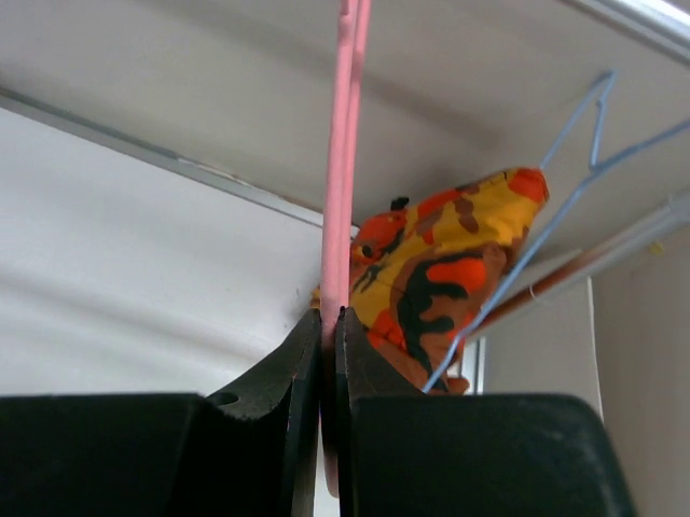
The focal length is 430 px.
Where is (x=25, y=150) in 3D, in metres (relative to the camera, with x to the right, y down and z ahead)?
(-0.433, -0.150, 0.567)

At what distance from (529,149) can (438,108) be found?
0.407ft

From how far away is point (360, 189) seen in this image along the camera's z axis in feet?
2.060

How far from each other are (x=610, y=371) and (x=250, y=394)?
687 mm

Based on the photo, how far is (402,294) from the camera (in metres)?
0.398

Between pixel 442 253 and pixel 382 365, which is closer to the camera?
pixel 382 365

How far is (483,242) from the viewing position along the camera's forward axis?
0.398 meters

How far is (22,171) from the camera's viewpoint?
1.815 feet

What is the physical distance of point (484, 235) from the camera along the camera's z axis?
0.403 meters

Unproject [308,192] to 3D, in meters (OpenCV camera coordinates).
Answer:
(-0.059, -0.106, 0.655)

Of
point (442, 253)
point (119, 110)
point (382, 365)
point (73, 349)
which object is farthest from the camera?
point (119, 110)

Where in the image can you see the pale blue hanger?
(544,232)

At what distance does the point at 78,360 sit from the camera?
0.485 meters

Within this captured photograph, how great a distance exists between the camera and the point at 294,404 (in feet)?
0.226

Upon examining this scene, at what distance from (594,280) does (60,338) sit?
2.579 feet

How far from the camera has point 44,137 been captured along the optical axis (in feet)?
1.913

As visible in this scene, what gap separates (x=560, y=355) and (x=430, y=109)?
0.385 metres

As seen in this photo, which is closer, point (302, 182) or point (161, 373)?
point (161, 373)
